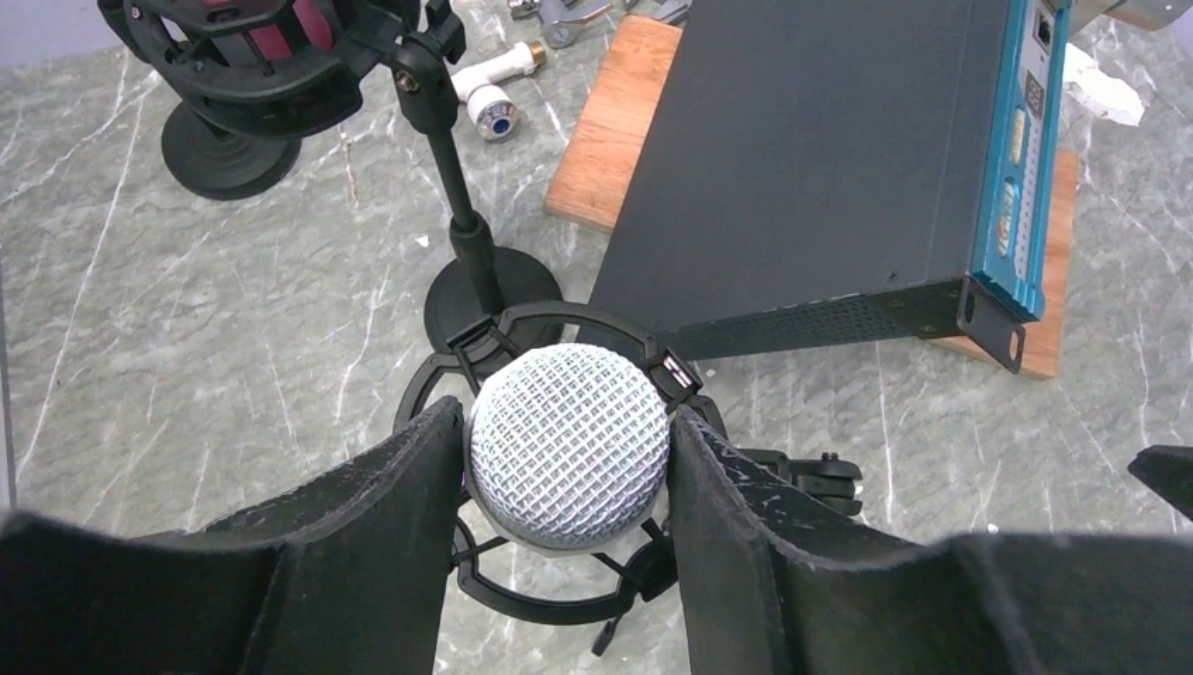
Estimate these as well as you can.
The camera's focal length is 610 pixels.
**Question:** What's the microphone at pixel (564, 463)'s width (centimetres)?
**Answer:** 4.2

